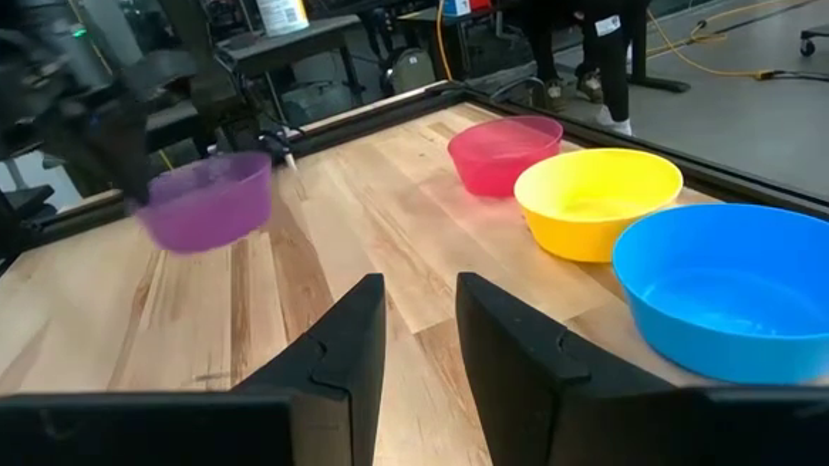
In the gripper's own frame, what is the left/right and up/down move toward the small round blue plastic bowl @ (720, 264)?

The gripper should go 0.211 m to the right and 0.083 m down.

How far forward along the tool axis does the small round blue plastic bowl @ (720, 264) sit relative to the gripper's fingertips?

0.177 m more.

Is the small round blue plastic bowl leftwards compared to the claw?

nope

